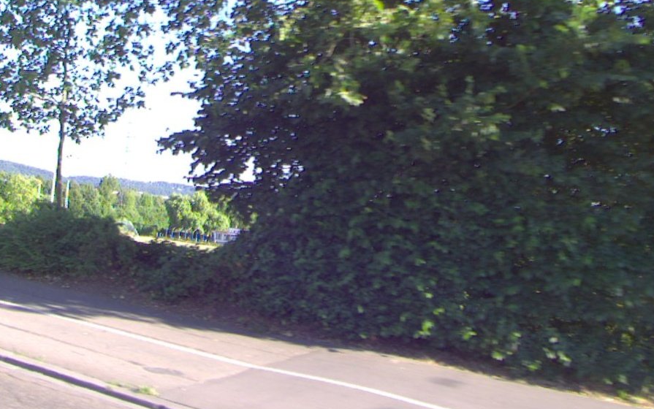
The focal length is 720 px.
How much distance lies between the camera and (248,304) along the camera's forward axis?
10624mm

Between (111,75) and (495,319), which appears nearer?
(495,319)

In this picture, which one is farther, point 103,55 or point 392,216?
point 103,55

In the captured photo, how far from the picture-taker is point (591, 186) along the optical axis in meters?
9.23

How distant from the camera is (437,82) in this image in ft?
30.5

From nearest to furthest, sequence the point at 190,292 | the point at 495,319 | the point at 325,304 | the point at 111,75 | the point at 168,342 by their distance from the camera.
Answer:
1. the point at 168,342
2. the point at 495,319
3. the point at 325,304
4. the point at 190,292
5. the point at 111,75

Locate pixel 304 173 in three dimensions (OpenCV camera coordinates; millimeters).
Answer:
(-343, -428, 10541)

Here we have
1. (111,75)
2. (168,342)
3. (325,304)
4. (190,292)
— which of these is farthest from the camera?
(111,75)

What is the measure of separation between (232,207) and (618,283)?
5278 mm

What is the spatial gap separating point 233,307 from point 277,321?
996 mm

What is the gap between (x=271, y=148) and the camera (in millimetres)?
10649

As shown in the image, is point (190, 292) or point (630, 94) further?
point (190, 292)

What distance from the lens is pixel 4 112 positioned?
14.4 metres

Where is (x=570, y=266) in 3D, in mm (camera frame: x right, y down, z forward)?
(2805, 702, 8861)

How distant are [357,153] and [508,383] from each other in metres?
3.41

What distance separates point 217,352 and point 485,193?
3875 mm

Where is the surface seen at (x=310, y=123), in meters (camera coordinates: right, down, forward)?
(-0.23, -1.05, 9.83)

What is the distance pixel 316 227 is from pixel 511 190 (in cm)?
261

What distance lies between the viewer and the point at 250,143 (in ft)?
35.1

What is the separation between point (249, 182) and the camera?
36.2 ft

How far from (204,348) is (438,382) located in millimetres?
2763

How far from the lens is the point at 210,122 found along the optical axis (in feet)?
37.0

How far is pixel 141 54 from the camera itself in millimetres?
14108
